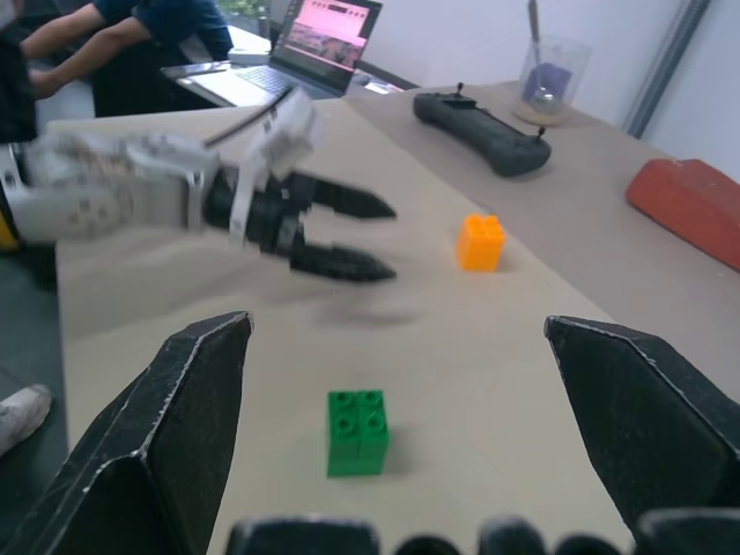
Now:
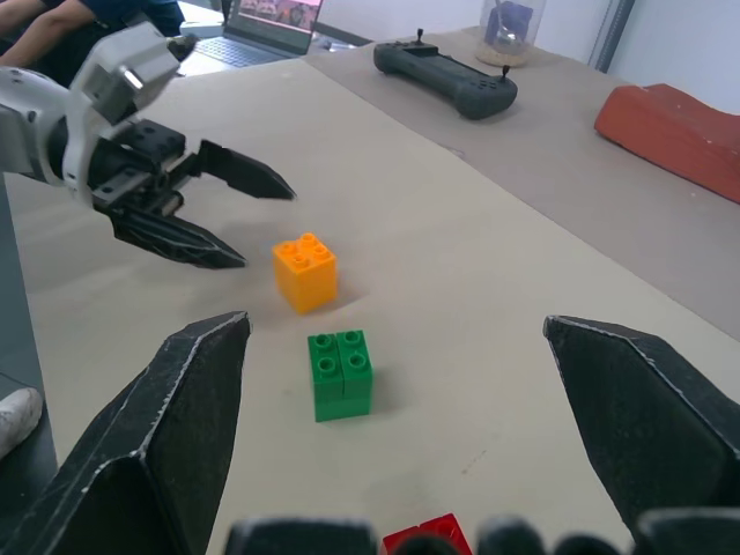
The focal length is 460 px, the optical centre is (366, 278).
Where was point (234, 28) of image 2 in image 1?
[279, 58]
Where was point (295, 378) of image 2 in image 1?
[310, 428]
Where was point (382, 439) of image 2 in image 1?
[391, 503]
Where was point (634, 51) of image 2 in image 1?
[669, 119]
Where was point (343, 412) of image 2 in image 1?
[355, 470]
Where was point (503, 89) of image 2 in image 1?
[537, 150]
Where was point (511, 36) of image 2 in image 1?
[549, 96]
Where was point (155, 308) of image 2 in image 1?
hidden
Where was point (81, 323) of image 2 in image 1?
[110, 348]
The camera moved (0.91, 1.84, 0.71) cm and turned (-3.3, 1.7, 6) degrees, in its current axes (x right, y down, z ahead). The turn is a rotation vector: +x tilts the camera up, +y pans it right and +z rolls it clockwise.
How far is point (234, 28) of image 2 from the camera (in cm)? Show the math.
Same point in image 1: (279, 58)
Lens distortion: small
Corrected for the turn = (279, 58) rotated by (3.3, -1.7, -6) degrees = (237, 34)
Shift in y = 34 - 28 = 6 px, too small to triangulate
Depth by eye ~ 112.8 cm
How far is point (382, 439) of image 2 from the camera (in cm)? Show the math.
Same point in image 1: (391, 503)
Lens distortion: small
Corrected for the turn = (391, 503) rotated by (3.3, -1.7, -6) degrees = (398, 468)
Shift in y = 468 - 439 = 29 px
Pixels from centre = 468 - 278 = 190 px
Depth = (focal length * move down - pixels from centre * move ahead) / shift = (460 * 1.84 - 190 * 0.71) / 29 = (846.4 - 134.9) / 29 = 711.5 / 29 = 24.5 cm
